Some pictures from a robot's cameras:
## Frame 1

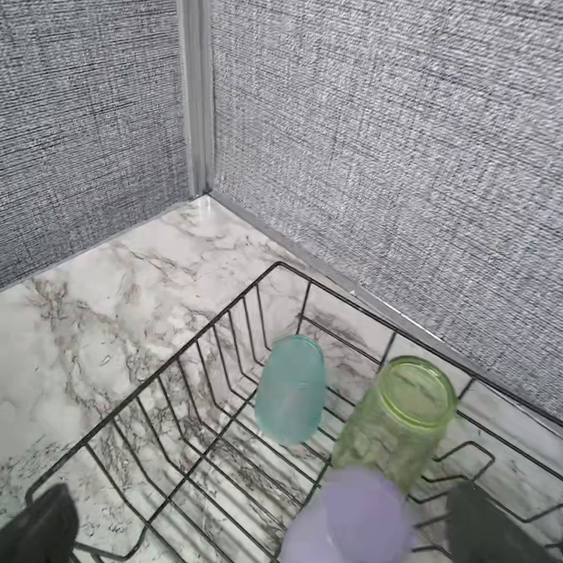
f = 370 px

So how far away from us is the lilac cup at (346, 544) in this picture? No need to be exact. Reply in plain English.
Roughly 229 mm from the viewpoint.

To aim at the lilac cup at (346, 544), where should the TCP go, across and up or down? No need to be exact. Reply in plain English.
Translate 57 mm to the right and 145 mm down.

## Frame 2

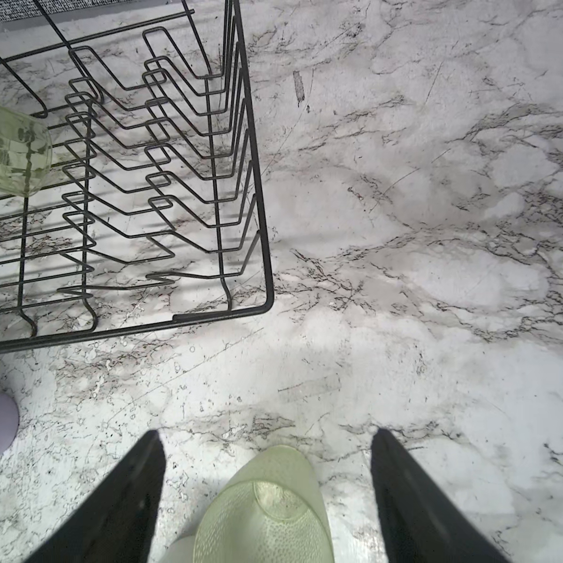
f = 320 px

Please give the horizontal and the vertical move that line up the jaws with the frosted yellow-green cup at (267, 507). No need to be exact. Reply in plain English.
Just 3 mm to the right and 102 mm down.

